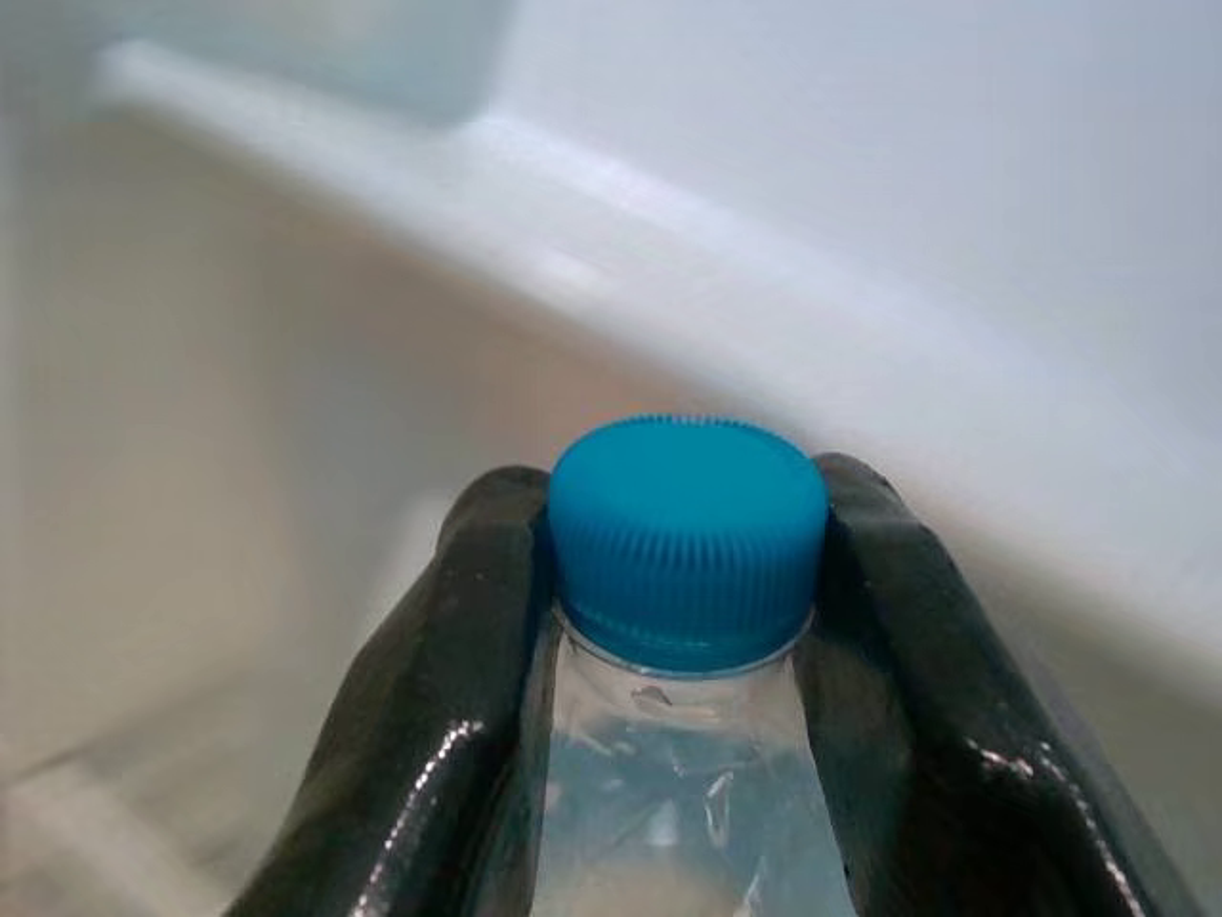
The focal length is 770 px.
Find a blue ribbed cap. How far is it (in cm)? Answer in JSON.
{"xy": [690, 520], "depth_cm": 7.4}
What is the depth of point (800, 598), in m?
0.076
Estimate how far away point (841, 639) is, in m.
0.072
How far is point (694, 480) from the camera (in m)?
0.080
